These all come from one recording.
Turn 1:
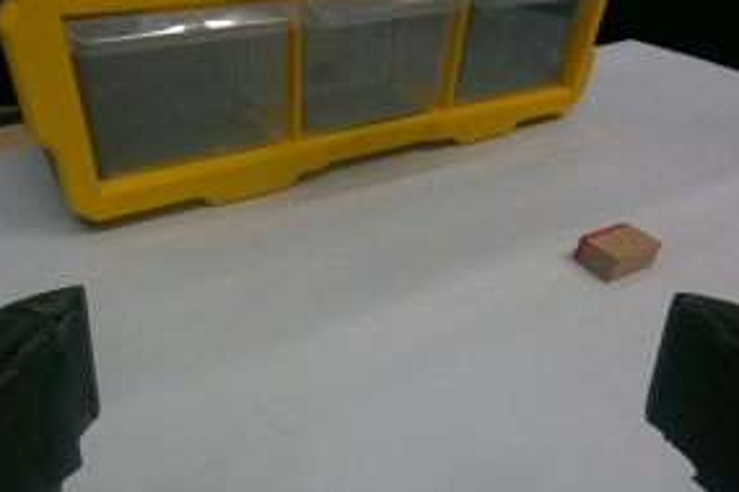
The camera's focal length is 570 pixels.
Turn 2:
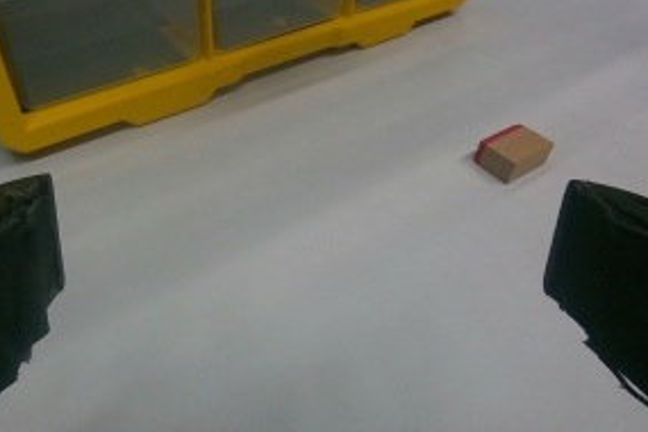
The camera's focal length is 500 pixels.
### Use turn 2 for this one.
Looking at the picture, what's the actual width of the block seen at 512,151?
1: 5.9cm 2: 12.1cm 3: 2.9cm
3: 2.9cm

